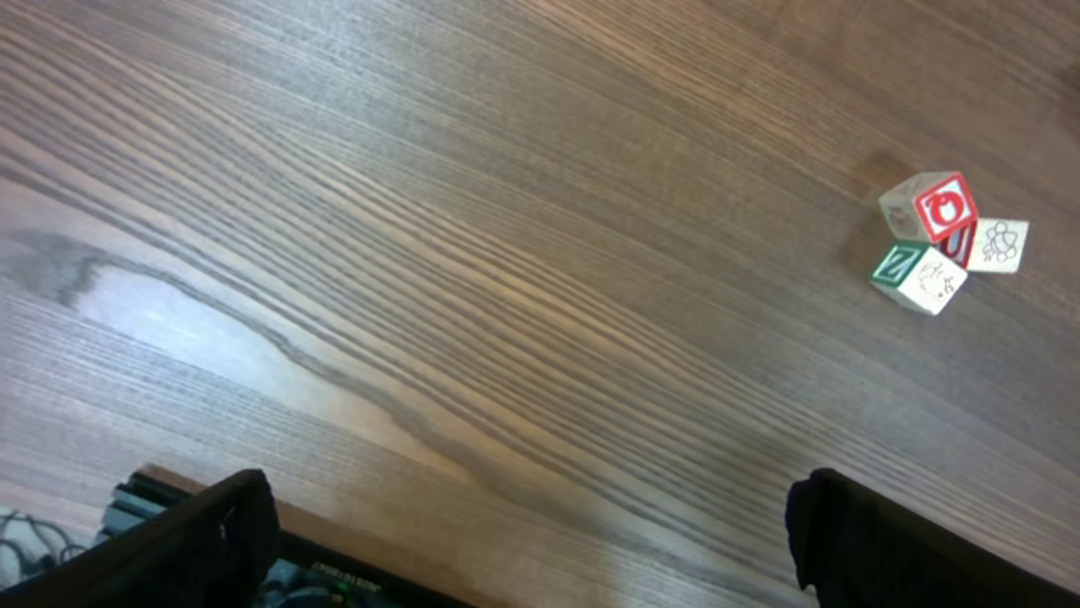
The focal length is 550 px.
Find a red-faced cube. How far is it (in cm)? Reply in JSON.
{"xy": [928, 208], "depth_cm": 30.1}
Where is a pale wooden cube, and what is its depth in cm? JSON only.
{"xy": [917, 276], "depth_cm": 30.8}
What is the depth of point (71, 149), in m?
0.303
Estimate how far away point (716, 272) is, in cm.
33.4
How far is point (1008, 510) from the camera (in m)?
0.377
